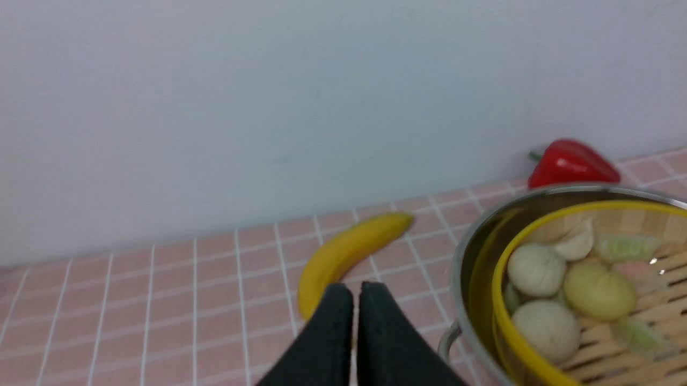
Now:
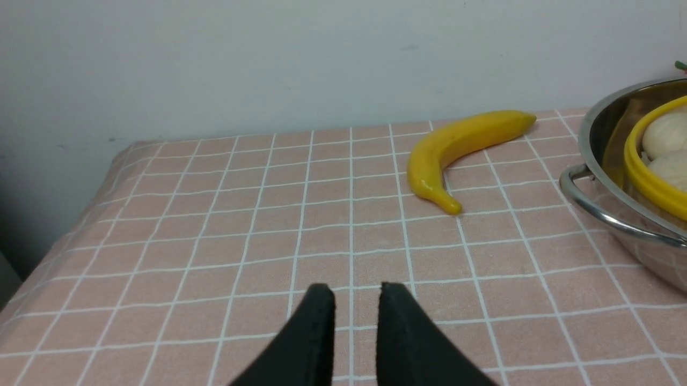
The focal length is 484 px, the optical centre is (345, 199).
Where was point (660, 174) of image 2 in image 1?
[523, 330]
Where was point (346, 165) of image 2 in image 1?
[236, 287]
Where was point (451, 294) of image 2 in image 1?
out of view
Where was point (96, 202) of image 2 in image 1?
out of view
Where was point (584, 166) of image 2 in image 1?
[456, 323]
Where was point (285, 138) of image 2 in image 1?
[166, 251]
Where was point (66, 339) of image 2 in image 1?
out of view
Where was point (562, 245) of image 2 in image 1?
hidden
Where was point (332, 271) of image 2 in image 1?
out of view
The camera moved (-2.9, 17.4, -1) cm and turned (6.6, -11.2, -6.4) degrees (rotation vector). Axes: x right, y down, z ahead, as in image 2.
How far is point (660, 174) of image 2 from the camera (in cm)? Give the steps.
Same point in image 1: (523, 330)
Lens distortion: small
Corrected for the turn = (523, 330) rotated by (-6.6, 11.2, 6.4) degrees = (629, 437)
Disparity in y = 437 - 174 = 263 px
Pixels from centre = 437 - 199 = 238 px
Depth = (focal length · move down - pixels from centre · move ahead) / disparity = (484 · 17.4 - 238 · (-1)) / 263 = (8421.6 - (-238)) / 263 = 8659.6 / 263 = 32.9 cm
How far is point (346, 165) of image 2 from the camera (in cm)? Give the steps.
Same point in image 1: (236, 287)
Lens distortion: small
Corrected for the turn = (236, 287) rotated by (-6.6, 11.2, 6.4) degrees = (319, 335)
Disparity in y = 335 - 165 = 170 px
Pixels from centre = 335 - 199 = 136 px
Depth = (focal length · move down - pixels from centre · move ahead) / disparity = (484 · 17.4 - 136 · (-1)) / 170 = (8421.6 - (-136)) / 170 = 8557.6 / 170 = 50.3 cm
